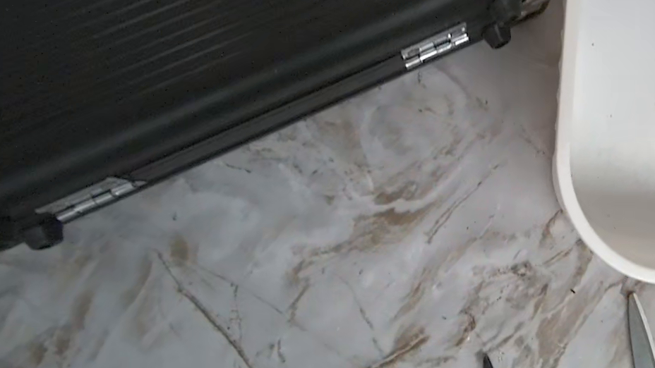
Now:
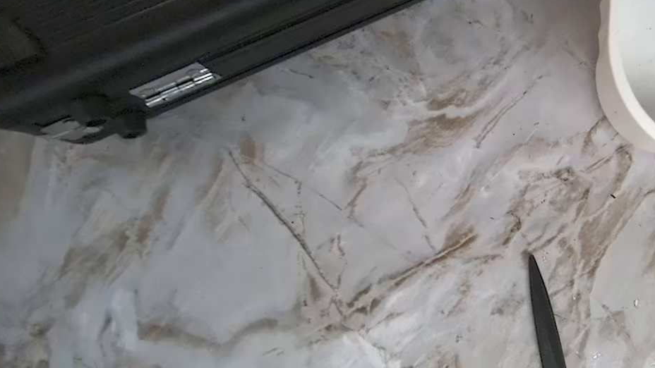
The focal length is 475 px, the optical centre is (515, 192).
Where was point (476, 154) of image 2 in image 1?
[427, 250]
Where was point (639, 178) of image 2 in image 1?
[600, 271]
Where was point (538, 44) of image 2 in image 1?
[494, 131]
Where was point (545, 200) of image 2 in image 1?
[501, 297]
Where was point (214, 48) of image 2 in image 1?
[128, 164]
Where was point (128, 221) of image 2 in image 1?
[47, 331]
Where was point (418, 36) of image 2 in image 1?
[364, 125]
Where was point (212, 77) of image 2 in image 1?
[132, 185]
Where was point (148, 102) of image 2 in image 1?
[60, 216]
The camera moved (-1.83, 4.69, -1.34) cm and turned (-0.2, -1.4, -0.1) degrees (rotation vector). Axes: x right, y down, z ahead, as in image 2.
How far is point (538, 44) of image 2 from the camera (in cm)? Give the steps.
In image 1: (494, 131)
Lens distortion: small, but non-square pixels can throw off triangulation
Depth ≈ 26.7 cm
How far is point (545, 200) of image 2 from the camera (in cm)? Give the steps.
In image 1: (501, 297)
Lens distortion: small, but non-square pixels can throw off triangulation
Depth ≈ 26.5 cm
